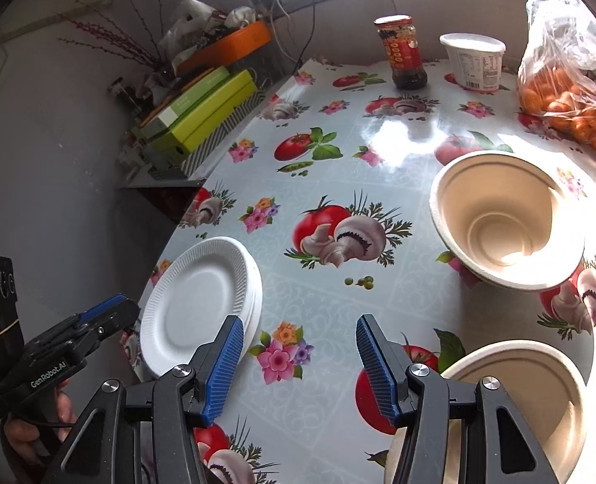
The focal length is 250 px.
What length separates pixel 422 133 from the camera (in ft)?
0.920

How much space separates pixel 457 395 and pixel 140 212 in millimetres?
1224

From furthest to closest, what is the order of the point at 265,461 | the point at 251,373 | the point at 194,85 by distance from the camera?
the point at 194,85 > the point at 251,373 > the point at 265,461

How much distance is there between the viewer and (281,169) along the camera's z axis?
35.8cm

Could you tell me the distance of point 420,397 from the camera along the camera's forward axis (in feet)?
0.197

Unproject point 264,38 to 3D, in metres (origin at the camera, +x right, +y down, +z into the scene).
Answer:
(-0.093, -0.582, 0.545)

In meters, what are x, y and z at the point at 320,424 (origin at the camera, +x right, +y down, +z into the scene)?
(0.017, 0.136, 0.154)

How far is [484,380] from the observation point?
5.9cm

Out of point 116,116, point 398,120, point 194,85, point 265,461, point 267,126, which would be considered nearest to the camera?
point 265,461

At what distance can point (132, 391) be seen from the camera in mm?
61

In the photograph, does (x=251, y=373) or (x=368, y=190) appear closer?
(x=251, y=373)

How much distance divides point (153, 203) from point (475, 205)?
119.2cm

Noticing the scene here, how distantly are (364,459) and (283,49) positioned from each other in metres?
0.871

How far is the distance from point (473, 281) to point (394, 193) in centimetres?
12.2

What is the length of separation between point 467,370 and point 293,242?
0.204 m

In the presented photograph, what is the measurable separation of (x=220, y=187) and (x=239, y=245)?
179 mm

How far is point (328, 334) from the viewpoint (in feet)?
0.640

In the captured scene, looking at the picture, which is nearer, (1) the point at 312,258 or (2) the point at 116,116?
(1) the point at 312,258

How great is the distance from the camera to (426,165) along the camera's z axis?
25.0 centimetres

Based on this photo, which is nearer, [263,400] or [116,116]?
[263,400]

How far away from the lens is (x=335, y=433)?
145 millimetres

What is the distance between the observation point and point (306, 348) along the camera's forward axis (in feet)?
0.644

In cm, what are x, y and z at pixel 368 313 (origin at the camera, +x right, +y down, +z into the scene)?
(5.7, 5.7, 19.1)
